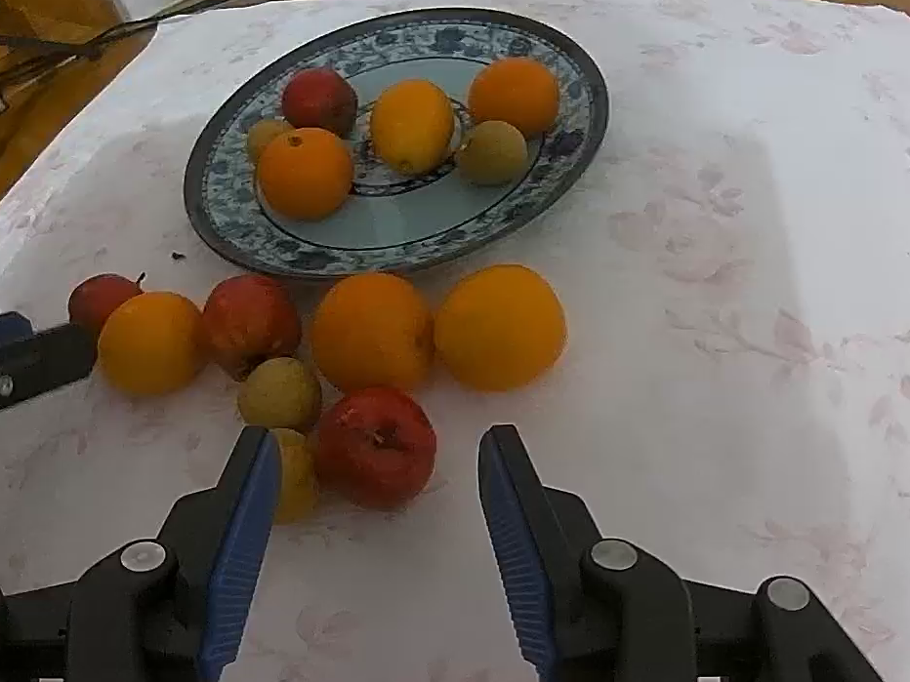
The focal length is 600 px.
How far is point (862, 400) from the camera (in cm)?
13.0
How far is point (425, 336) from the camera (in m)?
0.161
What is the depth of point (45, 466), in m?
0.189
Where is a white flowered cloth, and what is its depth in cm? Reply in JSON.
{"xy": [867, 356], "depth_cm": 13.7}
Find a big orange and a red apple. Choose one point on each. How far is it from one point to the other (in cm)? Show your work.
Big orange: pixel (373, 321), depth ≈ 15.8 cm
Red apple: pixel (373, 435), depth ≈ 14.0 cm
Gap in the image plane ≈ 2.6 cm
Depth gap = 15.8 - 14.0 = 1.8 cm
Total distance = sqrt(gap in the image plane^2 + depth gap^2) = sqrt(2.6^2 + 1.8^2) = 3.2 cm
